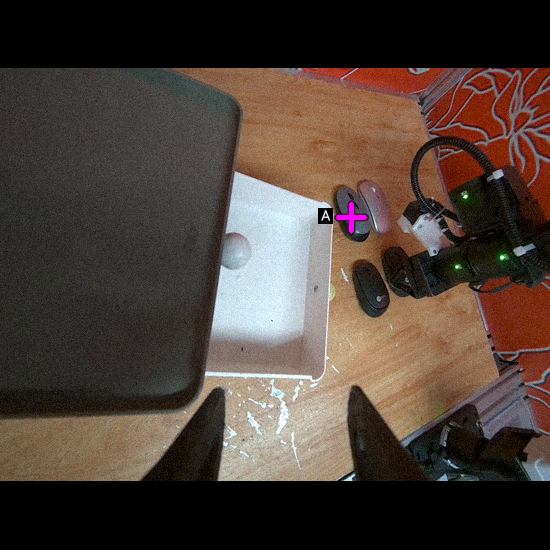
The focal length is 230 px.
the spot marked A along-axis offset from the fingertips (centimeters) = 37.8
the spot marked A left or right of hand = right
